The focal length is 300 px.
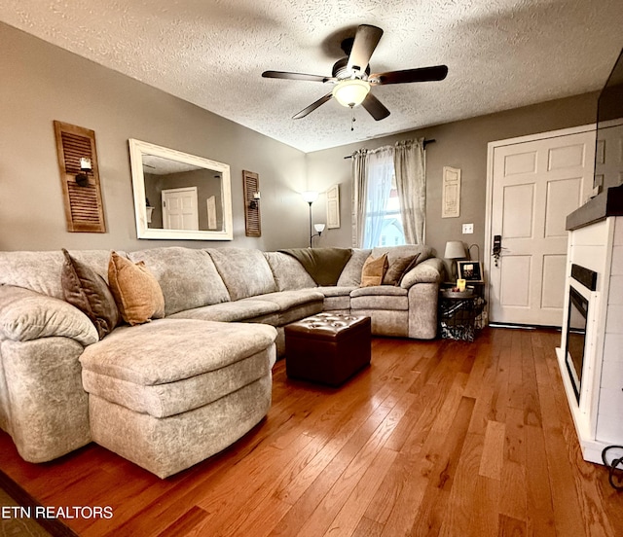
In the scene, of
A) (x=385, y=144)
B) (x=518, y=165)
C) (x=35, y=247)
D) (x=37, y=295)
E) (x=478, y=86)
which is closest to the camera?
(x=37, y=295)

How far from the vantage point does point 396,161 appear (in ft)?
13.3

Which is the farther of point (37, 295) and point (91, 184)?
point (91, 184)

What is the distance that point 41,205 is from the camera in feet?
6.86

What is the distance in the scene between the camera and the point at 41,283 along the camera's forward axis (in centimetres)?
170

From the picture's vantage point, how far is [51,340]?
1.33m

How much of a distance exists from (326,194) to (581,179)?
3.07 meters

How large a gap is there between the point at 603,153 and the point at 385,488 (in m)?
2.20

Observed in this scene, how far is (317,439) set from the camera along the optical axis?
149 centimetres

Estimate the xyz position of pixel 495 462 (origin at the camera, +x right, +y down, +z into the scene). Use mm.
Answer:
(802, 844, 1292)

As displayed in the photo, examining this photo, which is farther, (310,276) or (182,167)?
(310,276)

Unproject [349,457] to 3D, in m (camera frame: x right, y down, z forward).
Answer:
(0.17, 0.86, 1.35)

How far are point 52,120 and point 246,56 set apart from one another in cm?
149

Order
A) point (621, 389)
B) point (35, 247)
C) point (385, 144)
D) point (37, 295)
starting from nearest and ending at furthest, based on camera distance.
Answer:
point (621, 389)
point (37, 295)
point (35, 247)
point (385, 144)

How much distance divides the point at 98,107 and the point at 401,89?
263 cm

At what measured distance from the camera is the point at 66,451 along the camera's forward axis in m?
1.40

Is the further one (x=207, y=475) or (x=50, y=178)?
(x=50, y=178)

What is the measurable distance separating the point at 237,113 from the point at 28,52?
171 cm

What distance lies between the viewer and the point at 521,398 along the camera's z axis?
183 centimetres

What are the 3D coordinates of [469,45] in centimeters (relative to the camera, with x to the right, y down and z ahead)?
(120, -169, 225)

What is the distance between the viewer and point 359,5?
6.02 ft

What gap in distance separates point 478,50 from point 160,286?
10.1 feet

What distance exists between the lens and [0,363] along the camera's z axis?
1370 millimetres
